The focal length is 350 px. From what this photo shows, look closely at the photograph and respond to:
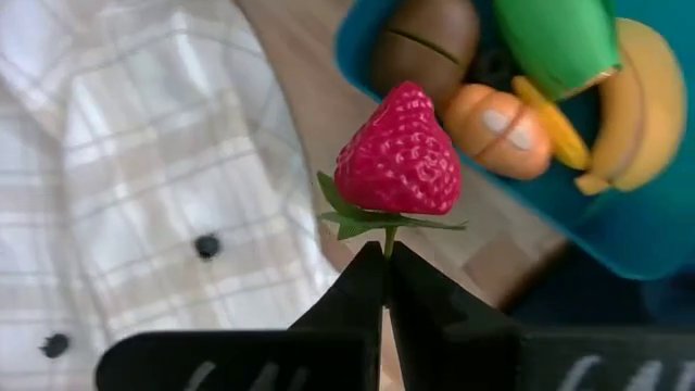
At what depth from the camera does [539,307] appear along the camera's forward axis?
22.2 cm

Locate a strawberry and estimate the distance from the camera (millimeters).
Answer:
(396, 152), 86 millimeters

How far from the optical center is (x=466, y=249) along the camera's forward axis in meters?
0.230

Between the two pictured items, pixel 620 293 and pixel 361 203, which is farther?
pixel 620 293

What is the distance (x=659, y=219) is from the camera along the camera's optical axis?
0.176 meters

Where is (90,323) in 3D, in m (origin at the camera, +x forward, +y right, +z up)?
(0.244, -0.184, -0.089)

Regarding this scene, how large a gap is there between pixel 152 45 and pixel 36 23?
0.212ft

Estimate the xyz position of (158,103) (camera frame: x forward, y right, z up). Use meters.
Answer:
(0.208, -0.117, 0.055)

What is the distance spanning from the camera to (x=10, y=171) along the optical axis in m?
0.240

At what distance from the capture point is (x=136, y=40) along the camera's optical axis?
19.9cm

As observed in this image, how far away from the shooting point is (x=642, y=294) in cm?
19.1

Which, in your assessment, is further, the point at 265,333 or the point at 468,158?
the point at 468,158

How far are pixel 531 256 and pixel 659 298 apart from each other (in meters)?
0.066

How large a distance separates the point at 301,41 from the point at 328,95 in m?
0.037

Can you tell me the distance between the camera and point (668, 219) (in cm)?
17.2

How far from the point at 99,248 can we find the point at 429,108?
0.757ft

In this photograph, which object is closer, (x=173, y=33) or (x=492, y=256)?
(x=173, y=33)

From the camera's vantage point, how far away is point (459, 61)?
0.585ft
